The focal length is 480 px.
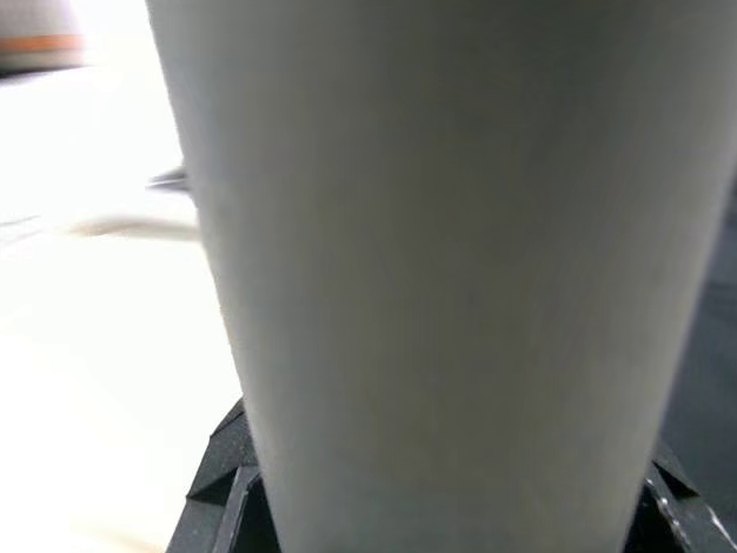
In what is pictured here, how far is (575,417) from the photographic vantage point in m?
0.052

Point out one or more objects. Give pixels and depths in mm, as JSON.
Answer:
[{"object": "pale shaft", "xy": [442, 279], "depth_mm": 45}]

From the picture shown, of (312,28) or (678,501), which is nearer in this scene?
(312,28)

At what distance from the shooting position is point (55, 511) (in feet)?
0.657

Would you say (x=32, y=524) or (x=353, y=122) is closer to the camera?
(x=353, y=122)

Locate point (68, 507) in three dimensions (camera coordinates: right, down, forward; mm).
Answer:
(-126, 97, 200)

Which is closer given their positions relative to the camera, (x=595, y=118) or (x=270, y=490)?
(x=595, y=118)

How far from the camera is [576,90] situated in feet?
0.129

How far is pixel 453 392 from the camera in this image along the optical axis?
4.9cm

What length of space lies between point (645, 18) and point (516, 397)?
0.119 ft

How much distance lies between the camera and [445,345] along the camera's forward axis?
4.7cm

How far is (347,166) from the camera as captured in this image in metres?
0.043

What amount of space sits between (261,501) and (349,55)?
0.184 feet

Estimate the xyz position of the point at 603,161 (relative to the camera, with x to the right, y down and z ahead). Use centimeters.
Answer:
(2.1, -1.0, 4.2)

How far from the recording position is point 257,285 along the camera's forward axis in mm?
51

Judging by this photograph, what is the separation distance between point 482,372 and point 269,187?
1.11 inches

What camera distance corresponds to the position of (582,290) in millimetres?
46
